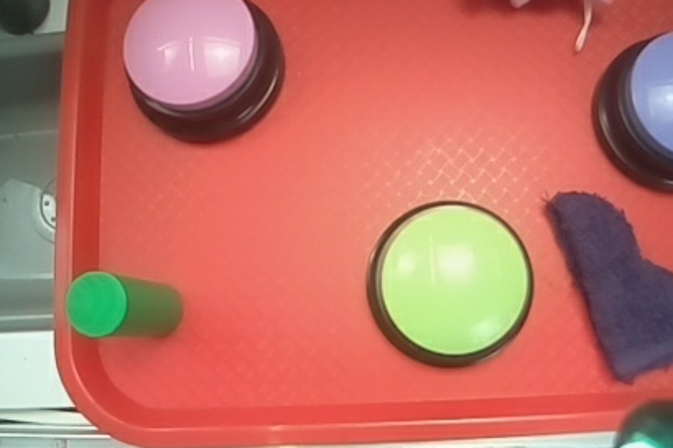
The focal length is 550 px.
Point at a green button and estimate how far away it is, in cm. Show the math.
Pixel: (453, 280)
Edges: (450, 201), (450, 366)
Span in pixels = 366 - 201 = 165 px
True span ≈ 8.1 cm
Distance = focal length × true span / span in pixels = 550 × 8.1 / 165 = 27.0 cm
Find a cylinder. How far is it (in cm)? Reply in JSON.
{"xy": [119, 305], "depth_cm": 22.8}
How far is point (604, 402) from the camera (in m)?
0.282
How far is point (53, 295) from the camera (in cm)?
29.2
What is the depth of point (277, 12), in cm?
30.6
